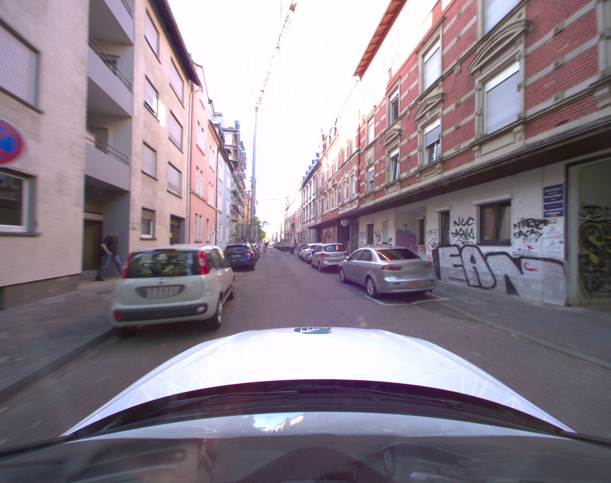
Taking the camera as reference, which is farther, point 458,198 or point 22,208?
point 458,198

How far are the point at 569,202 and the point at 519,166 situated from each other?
133 centimetres

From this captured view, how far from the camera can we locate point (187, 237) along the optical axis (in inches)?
587

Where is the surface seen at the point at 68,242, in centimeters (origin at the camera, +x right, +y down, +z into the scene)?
(-630, 6, 598)

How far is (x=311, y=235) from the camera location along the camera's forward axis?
115 feet

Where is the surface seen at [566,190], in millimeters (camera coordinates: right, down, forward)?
(6037, -1154, 5378)

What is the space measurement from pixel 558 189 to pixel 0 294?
41.0 ft

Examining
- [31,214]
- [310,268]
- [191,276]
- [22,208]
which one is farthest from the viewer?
[310,268]

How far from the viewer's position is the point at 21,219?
5100 mm

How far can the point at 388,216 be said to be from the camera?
13212 millimetres

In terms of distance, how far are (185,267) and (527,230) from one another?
8.26 metres

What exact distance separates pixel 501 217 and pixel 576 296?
103 inches

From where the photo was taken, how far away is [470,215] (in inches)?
310

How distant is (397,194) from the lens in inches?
474

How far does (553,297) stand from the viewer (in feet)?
18.2

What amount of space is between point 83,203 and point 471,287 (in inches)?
479

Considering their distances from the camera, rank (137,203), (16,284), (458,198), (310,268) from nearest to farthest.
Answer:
(16,284), (458,198), (137,203), (310,268)

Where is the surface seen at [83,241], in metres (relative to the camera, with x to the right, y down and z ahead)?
(-6.44, 0.05, 6.51)

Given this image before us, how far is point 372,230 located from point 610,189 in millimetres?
10267

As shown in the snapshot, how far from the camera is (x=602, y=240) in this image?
572 centimetres

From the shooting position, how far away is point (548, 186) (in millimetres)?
5723

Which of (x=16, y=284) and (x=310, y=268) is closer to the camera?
(x=16, y=284)

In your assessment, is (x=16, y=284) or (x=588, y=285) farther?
(x=588, y=285)
